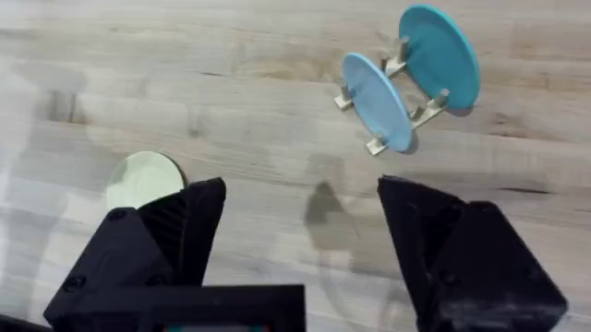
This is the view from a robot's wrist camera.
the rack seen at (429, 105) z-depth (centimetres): 38.3
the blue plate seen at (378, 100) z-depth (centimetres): 33.7
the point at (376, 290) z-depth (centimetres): 39.4
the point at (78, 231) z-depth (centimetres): 47.7
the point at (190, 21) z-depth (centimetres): 47.3
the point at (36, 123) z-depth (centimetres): 50.8
